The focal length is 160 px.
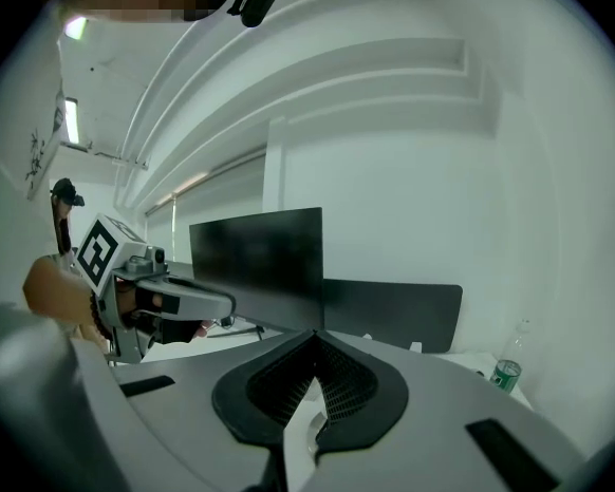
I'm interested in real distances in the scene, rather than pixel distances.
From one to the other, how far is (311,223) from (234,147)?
0.91m

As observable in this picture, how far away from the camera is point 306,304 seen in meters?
0.41

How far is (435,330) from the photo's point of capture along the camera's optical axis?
14.66 inches

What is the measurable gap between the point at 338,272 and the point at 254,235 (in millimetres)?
315

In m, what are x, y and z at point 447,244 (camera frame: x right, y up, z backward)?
(0.435, 0.006, -0.397)

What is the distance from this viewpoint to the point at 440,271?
408 mm

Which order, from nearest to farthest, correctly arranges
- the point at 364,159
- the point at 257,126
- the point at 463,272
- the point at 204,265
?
1. the point at 463,272
2. the point at 364,159
3. the point at 204,265
4. the point at 257,126

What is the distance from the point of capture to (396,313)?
0.43m

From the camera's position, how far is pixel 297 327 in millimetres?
430

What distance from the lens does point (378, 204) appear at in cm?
49.4

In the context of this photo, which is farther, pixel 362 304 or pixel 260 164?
pixel 260 164

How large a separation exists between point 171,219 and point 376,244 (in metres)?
2.13

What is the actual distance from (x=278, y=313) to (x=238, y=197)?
33.03 inches

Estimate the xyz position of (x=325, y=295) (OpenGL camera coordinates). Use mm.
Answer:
(62, -166, -522)

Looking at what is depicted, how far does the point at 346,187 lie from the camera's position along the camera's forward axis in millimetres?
542

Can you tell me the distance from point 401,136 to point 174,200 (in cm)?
214.3

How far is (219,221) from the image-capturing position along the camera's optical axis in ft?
1.66

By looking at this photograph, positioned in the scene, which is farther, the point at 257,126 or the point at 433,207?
the point at 257,126

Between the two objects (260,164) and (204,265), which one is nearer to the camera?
(204,265)

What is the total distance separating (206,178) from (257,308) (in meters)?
1.24

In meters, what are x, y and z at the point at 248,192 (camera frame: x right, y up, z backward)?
(-0.370, 0.335, -0.951)

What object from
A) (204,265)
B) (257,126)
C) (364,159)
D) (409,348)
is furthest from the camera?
(257,126)

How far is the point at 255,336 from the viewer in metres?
0.56
